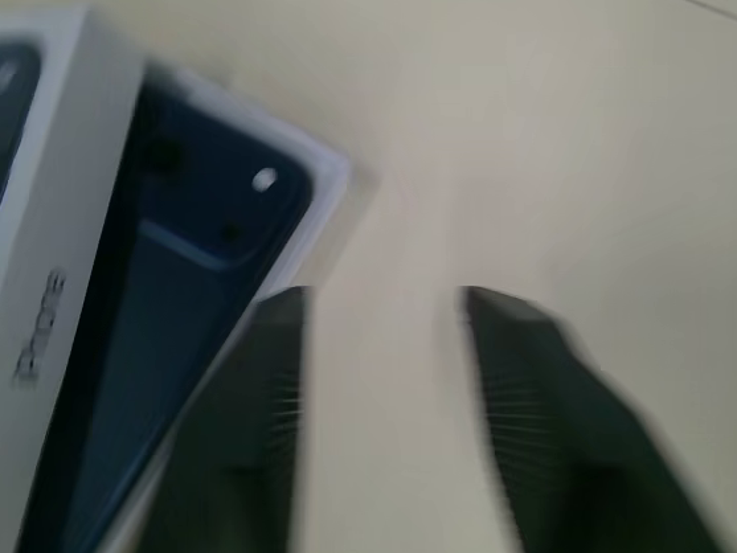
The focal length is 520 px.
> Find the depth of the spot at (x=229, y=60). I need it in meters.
0.153 meters
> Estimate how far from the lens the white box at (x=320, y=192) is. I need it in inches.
5.5 inches
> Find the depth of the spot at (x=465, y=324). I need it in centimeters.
12.8 centimeters
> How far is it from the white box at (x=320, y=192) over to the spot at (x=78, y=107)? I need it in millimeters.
61 millimeters
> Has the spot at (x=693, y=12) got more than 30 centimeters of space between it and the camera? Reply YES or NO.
NO
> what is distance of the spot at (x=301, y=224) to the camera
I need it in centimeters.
13.8 centimeters
